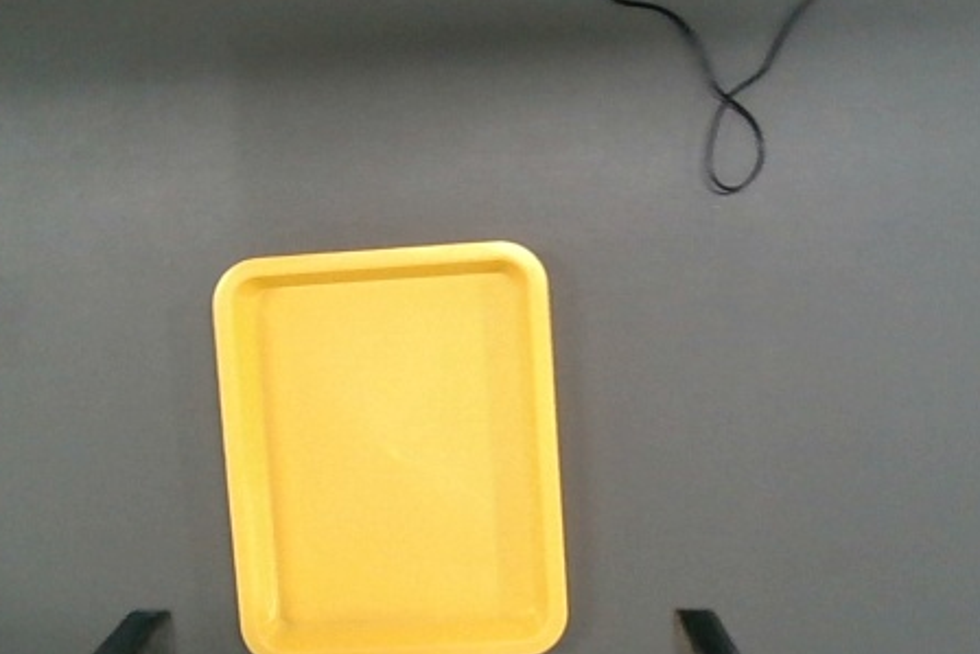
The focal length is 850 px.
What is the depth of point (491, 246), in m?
0.665
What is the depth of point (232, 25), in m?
0.694
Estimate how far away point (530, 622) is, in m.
0.692
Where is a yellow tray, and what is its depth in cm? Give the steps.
Position in the image: (386, 377)
Endpoints: (229, 468), (556, 446)
Span in pixels = sqrt((556 - 229)**2 + (468 - 446)**2) = 328 px
Real span ~ 26.5 cm
Depth = focal length * real span / span in pixels = 850 * 26.5 / 328 = 68.7 cm
